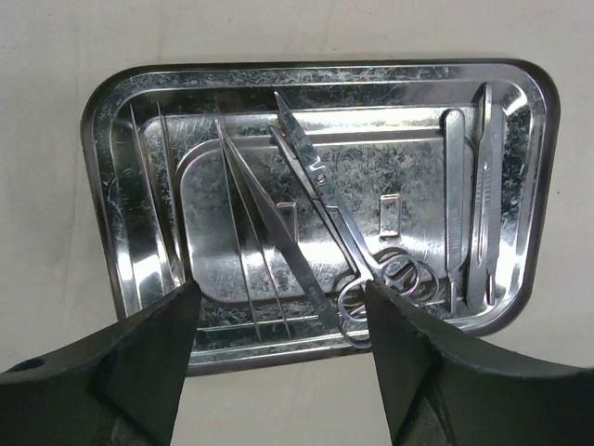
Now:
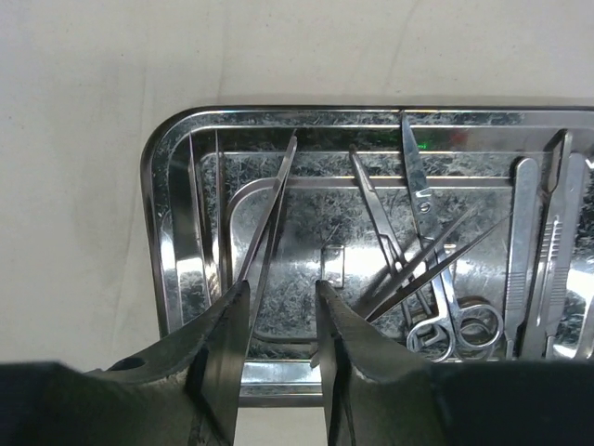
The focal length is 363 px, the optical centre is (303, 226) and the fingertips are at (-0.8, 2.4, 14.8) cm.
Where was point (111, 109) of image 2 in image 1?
[43, 73]
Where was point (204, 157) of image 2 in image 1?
[148, 121]
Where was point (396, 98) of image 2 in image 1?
[333, 55]
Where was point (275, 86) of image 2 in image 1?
[215, 46]
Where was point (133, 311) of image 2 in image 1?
[84, 288]
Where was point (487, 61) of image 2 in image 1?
[412, 19]
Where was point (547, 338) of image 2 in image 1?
[489, 276]
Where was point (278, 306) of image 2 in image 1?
[236, 268]
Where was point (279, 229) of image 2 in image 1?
[232, 190]
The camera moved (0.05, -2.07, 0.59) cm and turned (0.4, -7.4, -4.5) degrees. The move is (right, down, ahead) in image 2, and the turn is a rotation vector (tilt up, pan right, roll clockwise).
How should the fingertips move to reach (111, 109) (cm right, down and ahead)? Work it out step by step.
In image 1: (43, 73)
Lens distortion: small
With the camera's turn undone = (43, 73) rotated by (-0.4, 7.4, 4.5) degrees = (120, 71)
Shift in y = 71 − 109 = -38 px
Pixels from centre = 71 − 226 = -155 px
Depth = (focal length × move down − pixels from centre × move ahead) / shift = (363 × (-2.07) − (-155) × 0.59) / (-38) = (-751.41 − (-91.45)) / (-38) = -659.96 / (-38) = 17.4 cm
Right of the camera = (x − centre x) × depth / focal length = (111 − 303) × 17.4 / 363 = -9.2 cm
Down from the camera = (y − centre y) × depth / focal length = (109 − 226) × 17.4 / 363 = -5.6 cm
From the fingertips = (right, down, depth) − fingertips = (-9.2, -5.6, 17.4) − (-0.8, 2.4, 14.8) = (-8.4, -8.0, 2.6) cm
Between the fingers? no
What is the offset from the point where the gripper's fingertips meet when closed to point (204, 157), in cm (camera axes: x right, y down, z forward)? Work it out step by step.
In image 1: (148, 121)
Lens distortion: small
With the camera's turn undone = (148, 121) rotated by (-0.4, 7.4, 4.5) degrees = (209, 119)
Shift in y = 119 − 157 = -38 px
Pixels from centre = 119 − 226 = -107 px
Depth = (focal length × move down − pixels from centre × move ahead) / shift = (363 × (-2.07) − (-107) × 0.59) / (-38) = (-751.41 − (-63.13)) / (-38) = -688.28 / (-38) = 18.1 cm
Right of the camera = (x − centre x) × depth / focal length = (204 − 303) × 18.1 / 363 = -4.9 cm
Down from the camera = (y − centre y) × depth / focal length = (157 − 226) × 18.1 / 363 = -3.4 cm
From the fingertips = (right, down, depth) − fingertips = (-4.9, -3.4, 18.1) − (-0.8, 2.4, 14.8) = (-4.1, -5.8, 3.3) cm
Between the fingers? no
